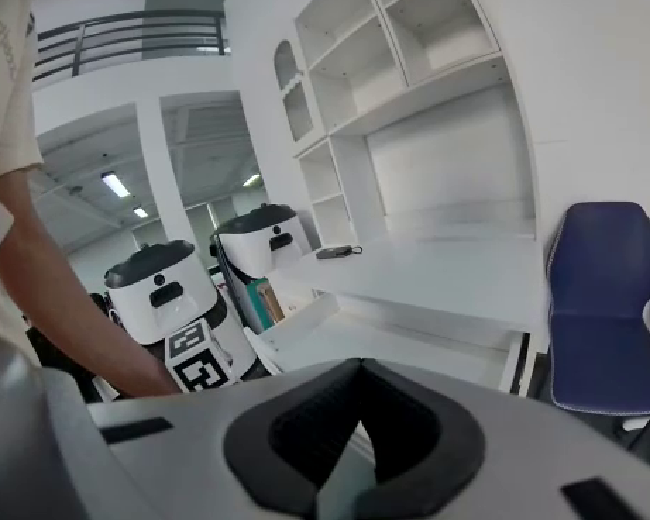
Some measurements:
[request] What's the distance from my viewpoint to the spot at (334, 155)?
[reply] 87.8 centimetres, roughly.
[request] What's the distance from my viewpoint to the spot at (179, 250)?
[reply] 107.2 centimetres, roughly.
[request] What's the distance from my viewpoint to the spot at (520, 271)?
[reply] 33.6 centimetres, roughly.
